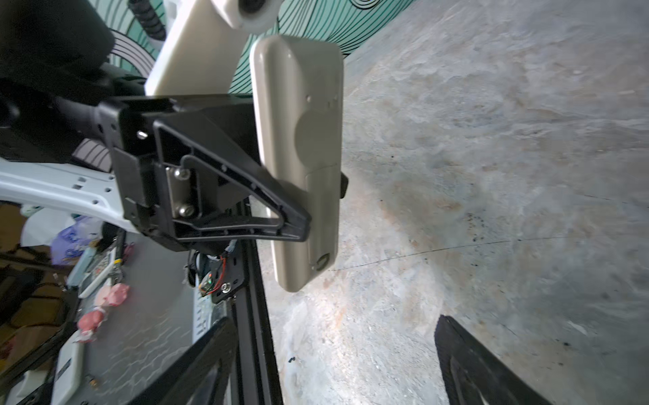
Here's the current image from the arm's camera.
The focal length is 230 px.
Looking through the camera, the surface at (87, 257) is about 0.600 m away.
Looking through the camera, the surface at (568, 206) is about 0.222 m away.
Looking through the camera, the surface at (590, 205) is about 0.215 m away.
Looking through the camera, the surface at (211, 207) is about 0.129 m away.
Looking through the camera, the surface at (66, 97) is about 0.135 m away.
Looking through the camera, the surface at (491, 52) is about 0.354 m away.
